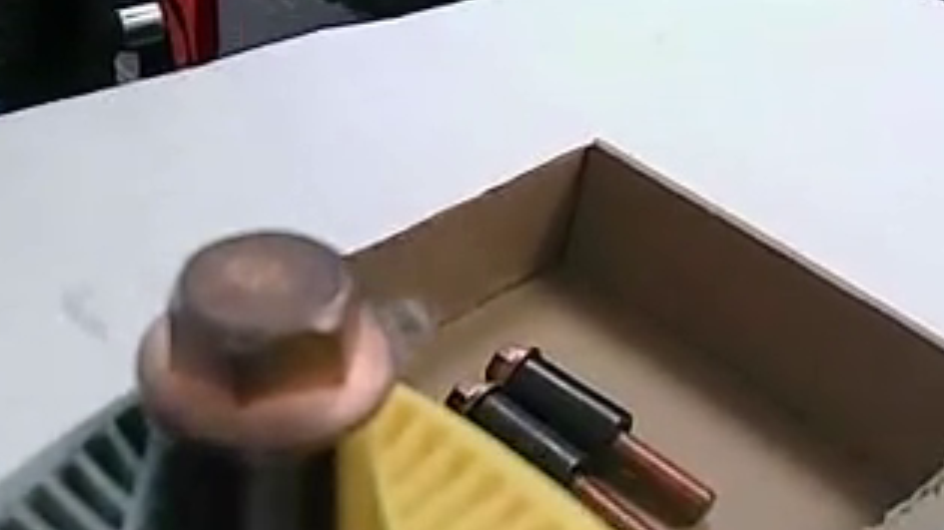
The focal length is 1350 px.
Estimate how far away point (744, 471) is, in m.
0.483
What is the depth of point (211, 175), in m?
0.609
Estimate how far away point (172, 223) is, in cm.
57.6
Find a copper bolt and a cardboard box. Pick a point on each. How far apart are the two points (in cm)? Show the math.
Copper bolt: pixel (591, 420), depth ≈ 47.6 cm
Cardboard box: pixel (843, 429), depth ≈ 49.1 cm
Gap in the image plane ≈ 9.4 cm
Depth gap = 49.1 − 47.6 = 1.5 cm
Distance = √(gap in the image plane² + depth gap²) = √(9.4² + 1.5²) = 9.5 cm
